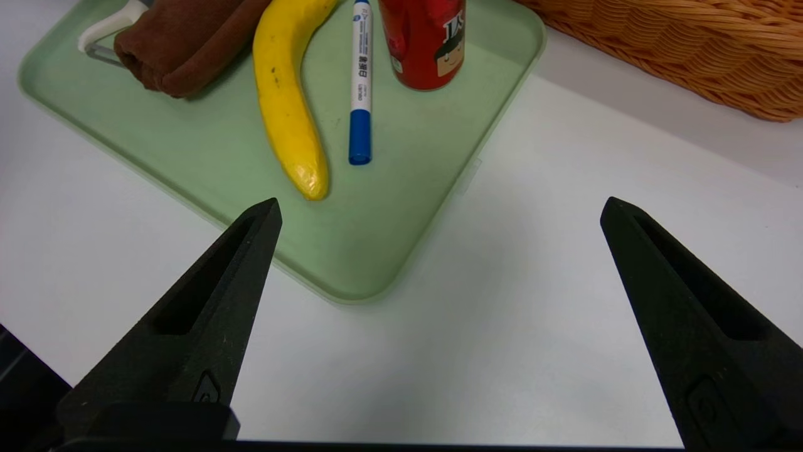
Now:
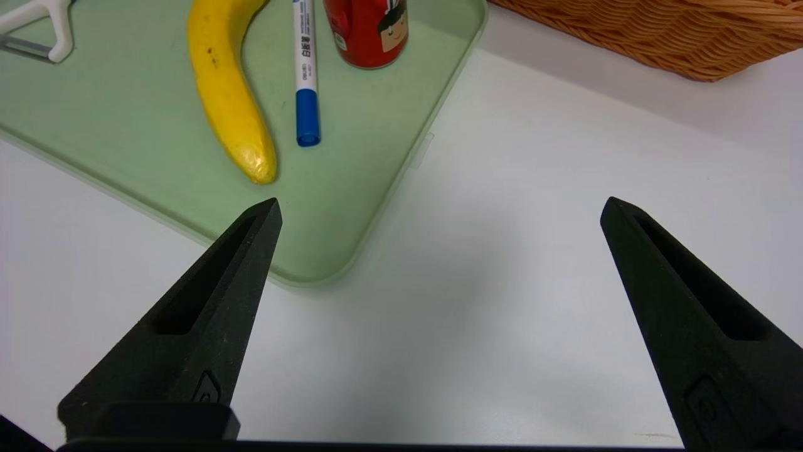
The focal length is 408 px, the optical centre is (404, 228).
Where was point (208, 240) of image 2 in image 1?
hidden
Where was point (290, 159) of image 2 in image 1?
[341, 176]
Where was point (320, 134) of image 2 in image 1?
[371, 154]
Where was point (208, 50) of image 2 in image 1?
[272, 69]
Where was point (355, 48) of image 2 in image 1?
[410, 72]
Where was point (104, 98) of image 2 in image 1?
[173, 107]
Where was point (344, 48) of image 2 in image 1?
[399, 70]
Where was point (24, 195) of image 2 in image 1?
[101, 194]
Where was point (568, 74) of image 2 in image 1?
[625, 106]
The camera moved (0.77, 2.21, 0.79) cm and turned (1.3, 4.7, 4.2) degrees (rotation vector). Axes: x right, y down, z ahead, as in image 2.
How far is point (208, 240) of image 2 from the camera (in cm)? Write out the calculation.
Match in image 1: hidden, so can't triangulate
Depth by eye ≈ 26.6 cm
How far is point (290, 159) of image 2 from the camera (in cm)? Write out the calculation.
Match in image 1: (341, 176)
Lens distortion: small
Corrected for the turn = (341, 176) rotated by (-1.3, -4.7, -4.2) degrees = (303, 191)
Shift in y = 191 - 159 = 32 px
Pixels from centre = 191 - 228 = -37 px
Depth = (focal length · move down - pixels from centre · move ahead) / shift = (408 · 2.21 - (-37) · 0.79) / 32 = (901.68 - (-29.23)) / 32 = 930.91 / 32 = 29.1 cm
